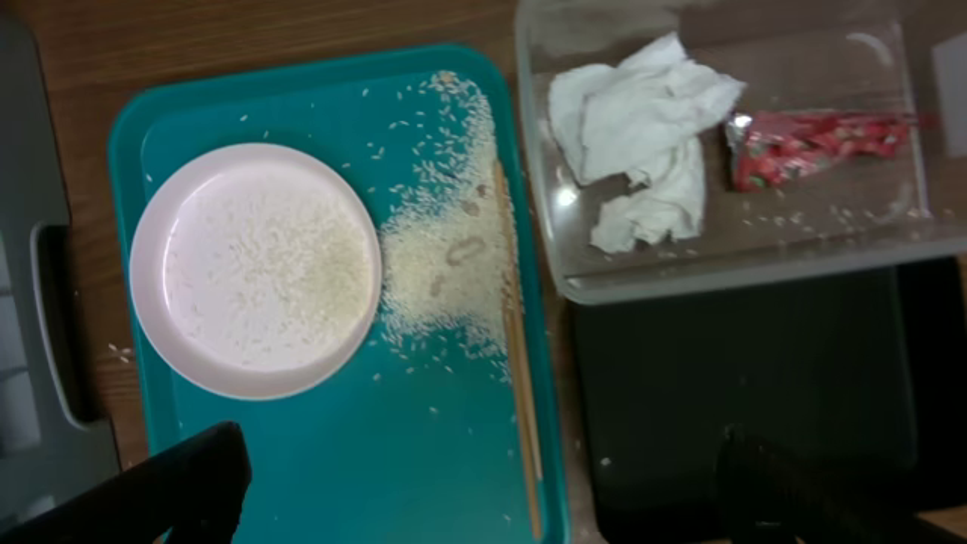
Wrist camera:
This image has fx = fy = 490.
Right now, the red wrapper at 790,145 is 14.0 inches from the gripper tips.
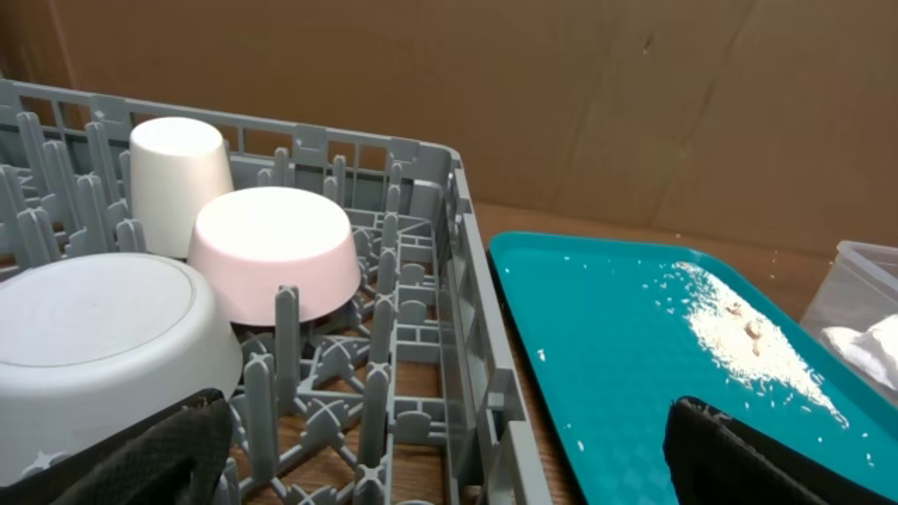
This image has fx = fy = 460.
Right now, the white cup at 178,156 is 11.4 inches from the gripper tips.
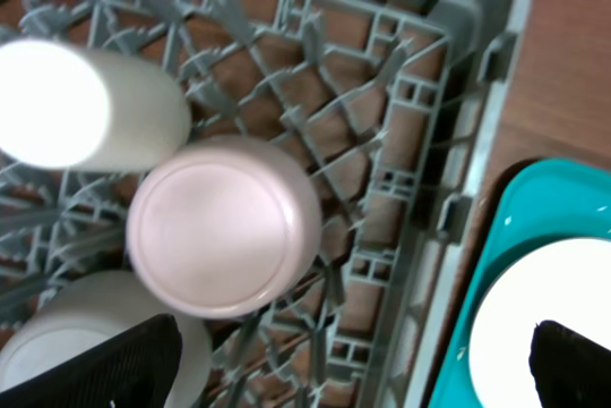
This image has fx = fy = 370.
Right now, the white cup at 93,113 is 6.2 inches from the gripper tips.
